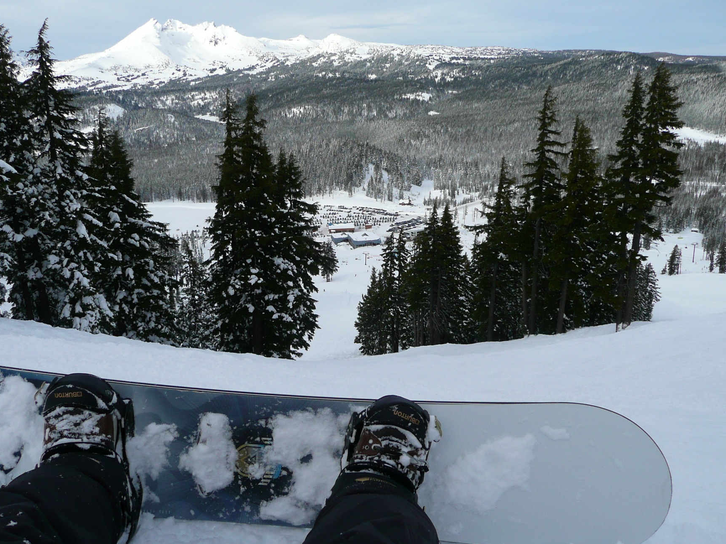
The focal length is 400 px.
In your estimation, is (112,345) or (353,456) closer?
(353,456)

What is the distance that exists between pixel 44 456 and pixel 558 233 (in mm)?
17987

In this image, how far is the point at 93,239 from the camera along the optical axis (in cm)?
1187

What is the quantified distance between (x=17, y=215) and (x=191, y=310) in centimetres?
1797

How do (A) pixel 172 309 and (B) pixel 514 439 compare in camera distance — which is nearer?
(B) pixel 514 439

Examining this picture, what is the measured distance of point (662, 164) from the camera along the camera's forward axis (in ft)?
50.7

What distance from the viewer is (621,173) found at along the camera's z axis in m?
16.0

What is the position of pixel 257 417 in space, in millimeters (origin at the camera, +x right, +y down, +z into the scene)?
(-818, 1116, 3060)

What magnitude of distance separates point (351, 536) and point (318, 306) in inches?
2009

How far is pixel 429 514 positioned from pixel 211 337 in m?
16.1

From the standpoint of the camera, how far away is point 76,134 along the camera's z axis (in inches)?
445

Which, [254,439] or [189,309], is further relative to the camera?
[189,309]

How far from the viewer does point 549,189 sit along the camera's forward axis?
1719cm

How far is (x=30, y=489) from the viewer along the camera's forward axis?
2069 millimetres

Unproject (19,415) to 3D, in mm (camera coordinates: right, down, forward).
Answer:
(-2603, 1092, 2921)

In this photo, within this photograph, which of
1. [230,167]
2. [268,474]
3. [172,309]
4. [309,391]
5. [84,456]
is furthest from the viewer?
[172,309]

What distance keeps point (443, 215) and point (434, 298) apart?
439cm

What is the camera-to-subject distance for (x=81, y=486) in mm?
2277

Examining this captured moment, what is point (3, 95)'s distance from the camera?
408 inches

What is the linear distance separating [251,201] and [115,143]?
5.95 meters

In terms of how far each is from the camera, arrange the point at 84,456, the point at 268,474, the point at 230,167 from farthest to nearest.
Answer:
1. the point at 230,167
2. the point at 268,474
3. the point at 84,456

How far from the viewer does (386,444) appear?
268 centimetres

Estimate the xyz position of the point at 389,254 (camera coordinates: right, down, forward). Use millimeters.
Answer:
(1778, -1240, 28762)
